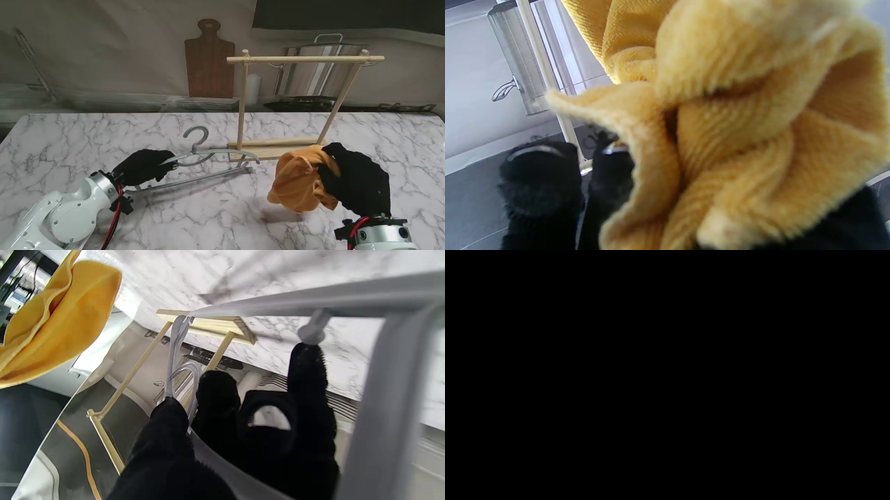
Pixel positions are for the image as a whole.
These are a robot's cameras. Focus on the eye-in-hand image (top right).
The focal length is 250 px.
The camera sees the surface at (480, 23) at a depth of 494 mm.
From the lens, the towel at (742, 129) is about 54 mm away.
Out of the surface at (491, 228) and the surface at (461, 21), the one further from the camera is the surface at (491, 228).
